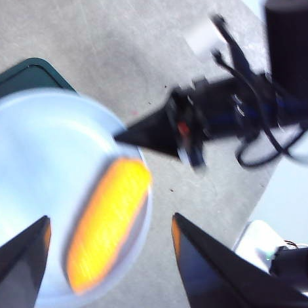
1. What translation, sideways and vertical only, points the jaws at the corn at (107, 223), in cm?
left by 0.6 cm / down by 10.7 cm
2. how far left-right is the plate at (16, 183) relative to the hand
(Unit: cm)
left by 10.2 cm
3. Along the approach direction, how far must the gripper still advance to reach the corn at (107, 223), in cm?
around 15.8 cm
